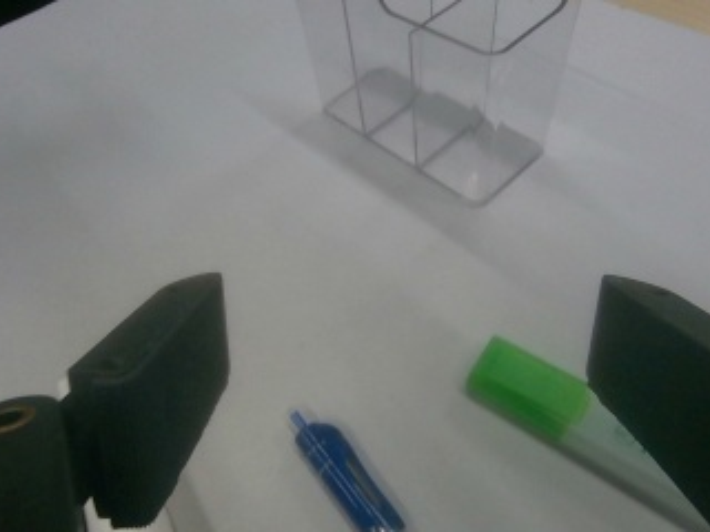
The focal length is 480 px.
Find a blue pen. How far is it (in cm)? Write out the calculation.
Position in the image: (327, 448)
Opposite edges: (327, 485), (357, 463)
Size in the image = √((357 − 327)² + (485 − 463)²) = 37 px
Actual size ≈ 1.4 cm
Distance = focal length × actual size ÷ size in the image = 480 × 1.4 ÷ 37 = 18.2 cm
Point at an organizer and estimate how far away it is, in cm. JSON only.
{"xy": [440, 72], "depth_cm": 20.0}
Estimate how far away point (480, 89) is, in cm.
19.0
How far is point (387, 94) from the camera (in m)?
0.239
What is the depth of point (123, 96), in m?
0.339
